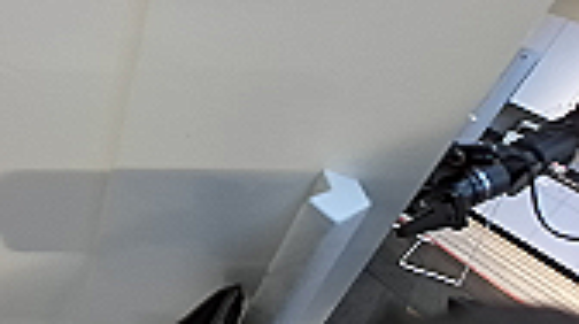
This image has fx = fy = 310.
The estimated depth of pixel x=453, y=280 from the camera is 2.4 m.
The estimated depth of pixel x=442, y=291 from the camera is 2.3 m.
